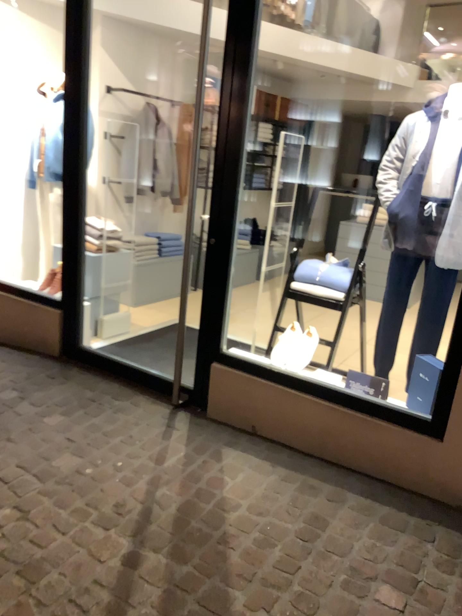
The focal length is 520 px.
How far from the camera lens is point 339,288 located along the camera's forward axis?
2.87 meters

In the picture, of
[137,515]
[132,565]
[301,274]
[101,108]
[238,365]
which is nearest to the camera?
[132,565]

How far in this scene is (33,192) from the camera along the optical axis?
3842 millimetres

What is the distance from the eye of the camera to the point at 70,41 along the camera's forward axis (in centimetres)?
288

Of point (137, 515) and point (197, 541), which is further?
point (137, 515)

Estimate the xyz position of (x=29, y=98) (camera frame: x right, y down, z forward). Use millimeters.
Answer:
(-1529, -1539, 3916)

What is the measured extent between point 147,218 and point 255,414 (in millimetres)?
2708

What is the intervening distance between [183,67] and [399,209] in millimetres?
3227

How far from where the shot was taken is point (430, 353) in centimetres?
253

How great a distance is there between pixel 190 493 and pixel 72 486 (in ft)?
1.64

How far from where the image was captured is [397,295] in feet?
8.91

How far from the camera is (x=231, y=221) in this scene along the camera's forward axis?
2.57 metres

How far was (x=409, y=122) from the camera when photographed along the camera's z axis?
2.55m

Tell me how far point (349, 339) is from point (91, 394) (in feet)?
8.09

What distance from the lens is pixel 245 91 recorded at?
2.41m

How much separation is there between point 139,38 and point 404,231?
3.11 meters

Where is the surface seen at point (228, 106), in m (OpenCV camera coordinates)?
(-0.01, -0.91, 2.41)

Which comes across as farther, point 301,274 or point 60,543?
point 301,274

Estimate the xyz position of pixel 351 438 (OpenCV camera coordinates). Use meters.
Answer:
(0.56, 0.63, 2.38)

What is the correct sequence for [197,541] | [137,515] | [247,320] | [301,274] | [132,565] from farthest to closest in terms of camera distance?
[247,320] > [301,274] > [137,515] > [197,541] > [132,565]

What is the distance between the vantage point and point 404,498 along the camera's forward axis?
220 centimetres

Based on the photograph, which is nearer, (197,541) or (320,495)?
(197,541)

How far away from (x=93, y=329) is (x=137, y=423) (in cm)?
157
